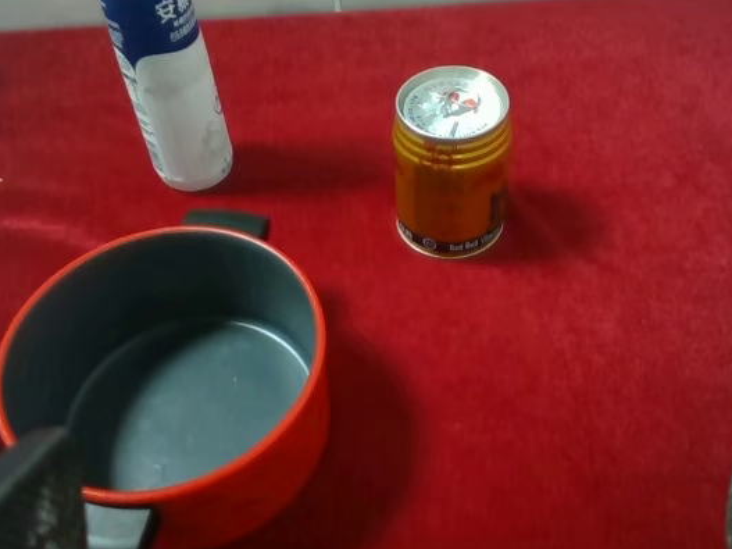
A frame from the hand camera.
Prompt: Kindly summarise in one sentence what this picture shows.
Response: The picture shows an empty red pot, a gold beverage can and a blue and white container arranged on a red surface.

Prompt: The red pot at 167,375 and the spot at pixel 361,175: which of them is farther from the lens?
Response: the spot at pixel 361,175

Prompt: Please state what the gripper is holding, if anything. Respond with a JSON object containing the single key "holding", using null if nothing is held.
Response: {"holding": null}

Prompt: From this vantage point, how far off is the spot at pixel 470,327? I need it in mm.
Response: 457 millimeters

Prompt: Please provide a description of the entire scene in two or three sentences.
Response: An empty pot with a red exterior and a dark grey interior stands at the left of a red, cloth-like surface. Behind it is a blue and white container bearing printed text, and a short gold Red Bull can stands to the right of that container. A dark, blurred shape, likely part of the gripper, intrudes at the lower left edge of the view.

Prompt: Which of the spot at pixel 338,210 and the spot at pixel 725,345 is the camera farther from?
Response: the spot at pixel 338,210

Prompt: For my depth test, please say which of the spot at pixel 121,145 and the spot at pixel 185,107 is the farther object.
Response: the spot at pixel 121,145

